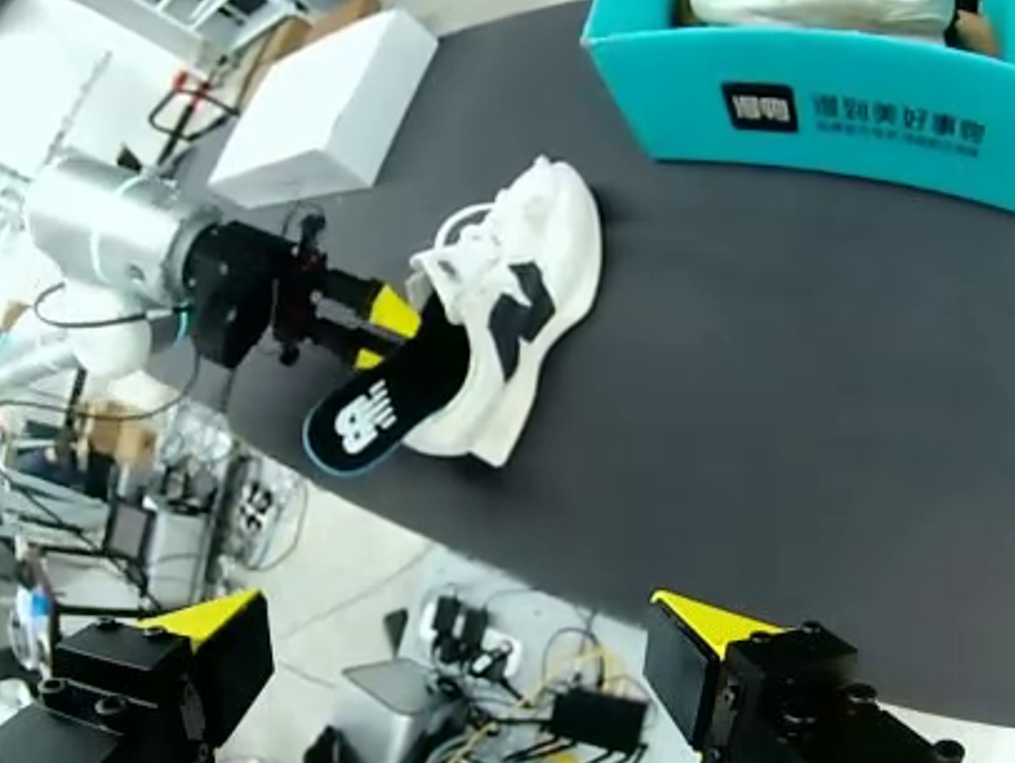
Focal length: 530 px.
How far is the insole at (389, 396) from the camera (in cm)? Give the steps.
Physical span ≈ 5.3 cm
Endpoints: (366, 370), (416, 426)
Span in the image = √((416 − 366)² + (426 − 370)²) = 75 px
Distance = focal length × physical span ÷ span in the image = 530 × 5.3 ÷ 75 = 37.5 cm
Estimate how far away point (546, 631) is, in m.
1.07
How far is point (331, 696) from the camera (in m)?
1.52
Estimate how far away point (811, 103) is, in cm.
27.4
